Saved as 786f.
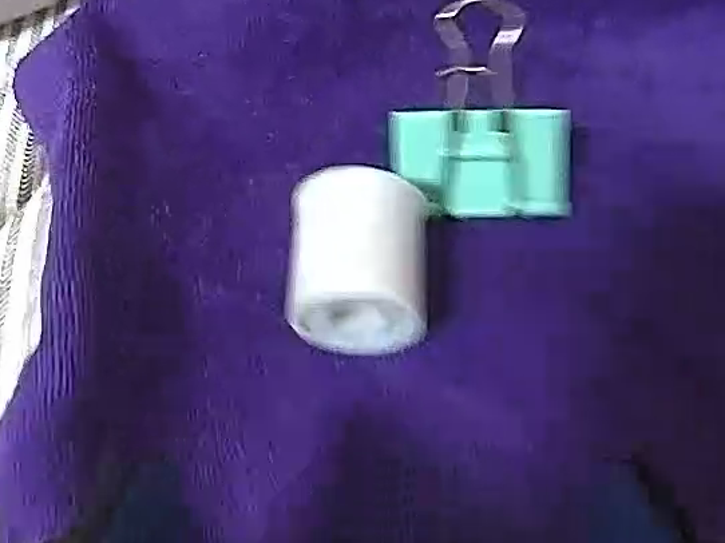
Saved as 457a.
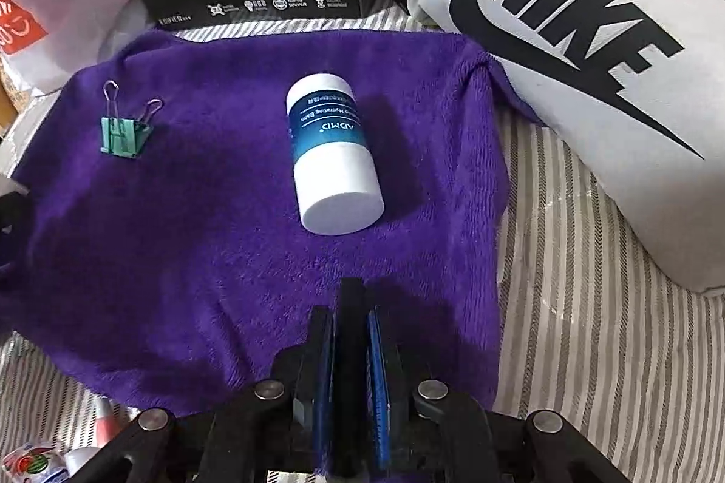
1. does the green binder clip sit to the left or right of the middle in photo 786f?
right
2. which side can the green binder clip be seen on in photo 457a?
left
